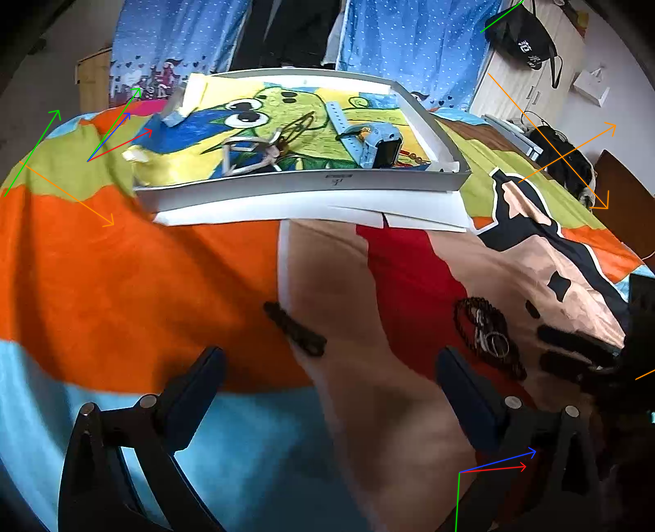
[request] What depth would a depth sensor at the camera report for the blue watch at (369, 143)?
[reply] approximately 8.0 in
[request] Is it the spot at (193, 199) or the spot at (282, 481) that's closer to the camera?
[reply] the spot at (282, 481)
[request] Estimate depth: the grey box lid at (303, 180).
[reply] approximately 8.0 in
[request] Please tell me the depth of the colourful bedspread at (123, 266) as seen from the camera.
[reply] approximately 5.5 in
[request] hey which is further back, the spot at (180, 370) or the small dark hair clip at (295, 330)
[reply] the small dark hair clip at (295, 330)
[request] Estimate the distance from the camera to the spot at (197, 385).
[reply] approximately 3.0 in
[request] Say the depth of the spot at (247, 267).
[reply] approximately 7.7 in
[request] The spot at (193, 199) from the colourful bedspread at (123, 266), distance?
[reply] approximately 3.2 in
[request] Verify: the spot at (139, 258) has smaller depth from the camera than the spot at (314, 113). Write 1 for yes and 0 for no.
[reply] 1
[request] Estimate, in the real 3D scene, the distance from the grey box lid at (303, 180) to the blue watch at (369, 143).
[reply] approximately 2.7 in
